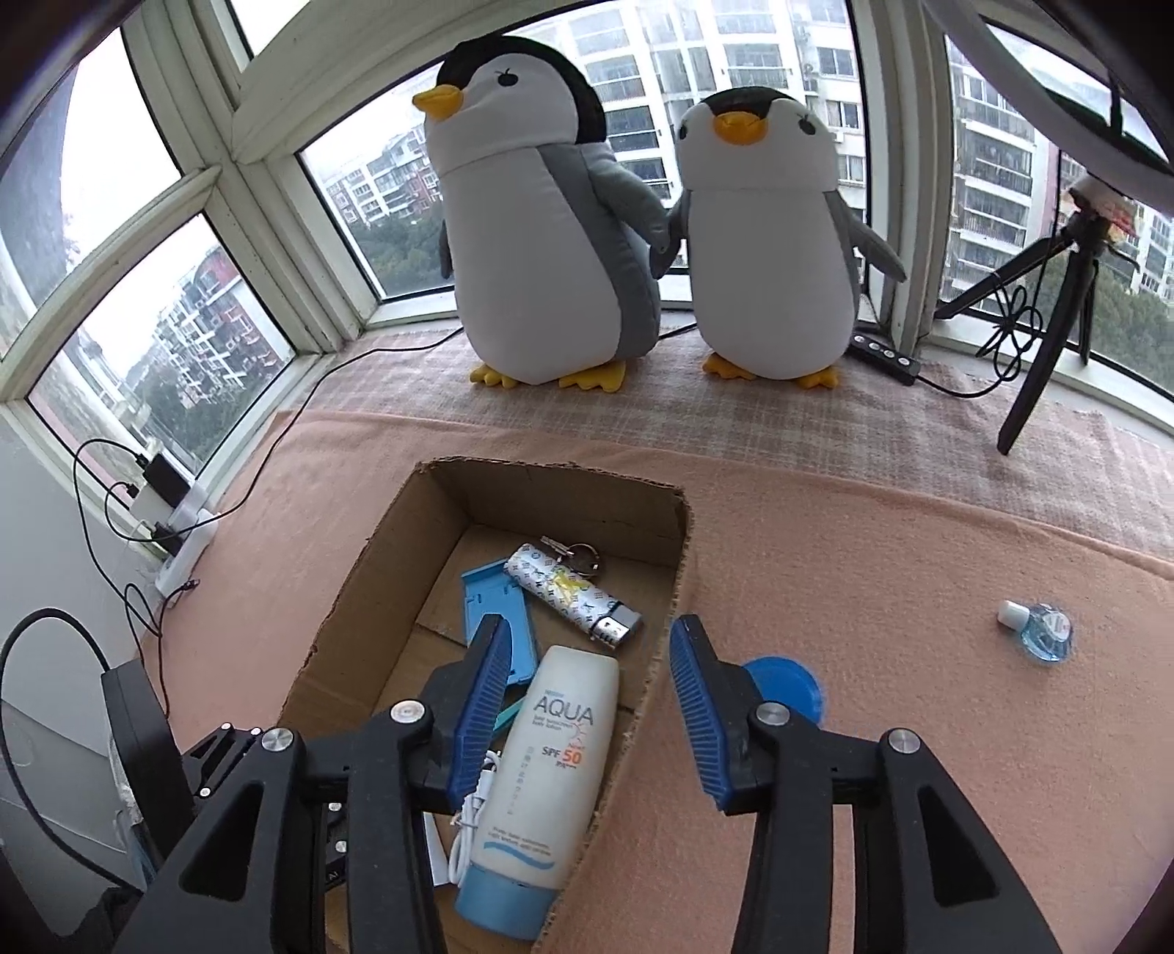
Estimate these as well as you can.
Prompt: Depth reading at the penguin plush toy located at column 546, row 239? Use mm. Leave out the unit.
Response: 275

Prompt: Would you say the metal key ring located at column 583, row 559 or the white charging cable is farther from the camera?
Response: metal key ring

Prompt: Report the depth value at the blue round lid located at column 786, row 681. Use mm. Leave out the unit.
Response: 185

